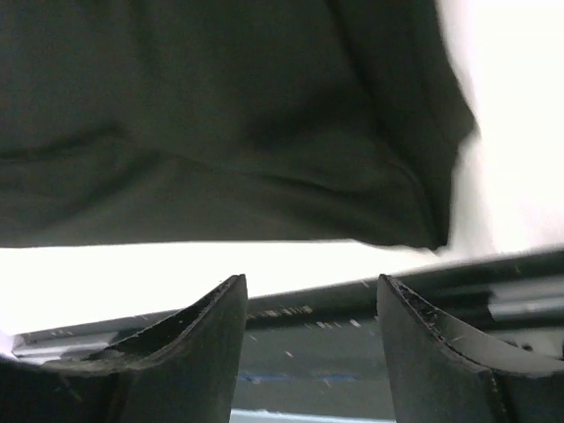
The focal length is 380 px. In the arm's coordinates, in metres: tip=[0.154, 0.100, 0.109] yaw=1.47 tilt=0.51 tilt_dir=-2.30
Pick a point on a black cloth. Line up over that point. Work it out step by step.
Black cloth: at (182, 120)
Going straight down, the gripper lands at: (381, 174)
Gap right in the image ≈ -0.136 m
Gap up in the image ≈ 0.018 m
Image right, in the arm's axes = (cos(yaw), sin(yaw)) = (cos(1.47), sin(1.47)) = (0.101, 0.995)
Image up, in the arm's axes = (-sin(yaw), cos(yaw)) = (-0.995, 0.101)
Move = gap right · image right + gap up · image up = -0.136 · (0.101, 0.995) + 0.018 · (-0.995, 0.101) = (-0.032, -0.134) m
Target = tip + move = (0.154, 0.100) + (-0.032, -0.134) = (0.122, -0.034) m
Distance to move = √((-0.032)² + (-0.134)²) = 0.138 m
Already lined up (within 0.02 m)? 0.138 ≥ 0.02, so no
